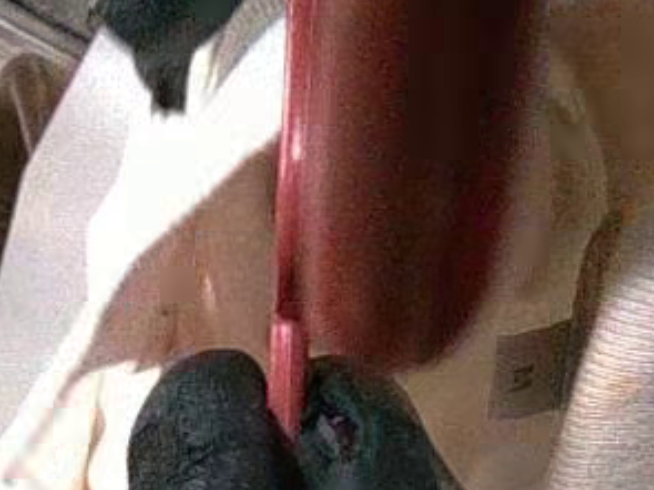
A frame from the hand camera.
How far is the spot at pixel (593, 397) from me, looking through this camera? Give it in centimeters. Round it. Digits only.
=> 12
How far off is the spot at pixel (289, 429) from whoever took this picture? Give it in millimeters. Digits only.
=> 81
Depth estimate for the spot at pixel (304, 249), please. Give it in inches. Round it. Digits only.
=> 3
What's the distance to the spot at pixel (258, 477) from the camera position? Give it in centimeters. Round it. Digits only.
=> 7
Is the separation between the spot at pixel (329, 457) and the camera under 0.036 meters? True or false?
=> false
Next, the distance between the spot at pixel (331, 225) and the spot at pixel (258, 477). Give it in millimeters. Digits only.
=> 24
